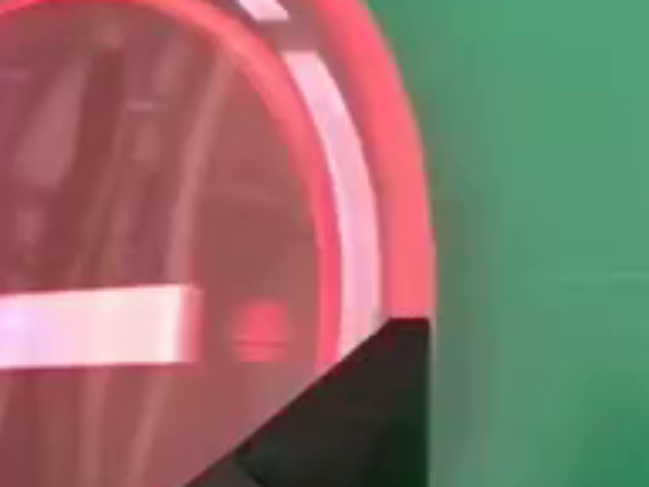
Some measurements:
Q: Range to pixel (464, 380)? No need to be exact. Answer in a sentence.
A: The depth is 6 inches.
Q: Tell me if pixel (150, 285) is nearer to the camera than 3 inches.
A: nope
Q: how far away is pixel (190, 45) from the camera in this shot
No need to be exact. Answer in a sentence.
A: The depth is 7 inches.
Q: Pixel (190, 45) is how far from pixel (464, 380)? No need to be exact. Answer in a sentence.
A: It comes to 3 inches.
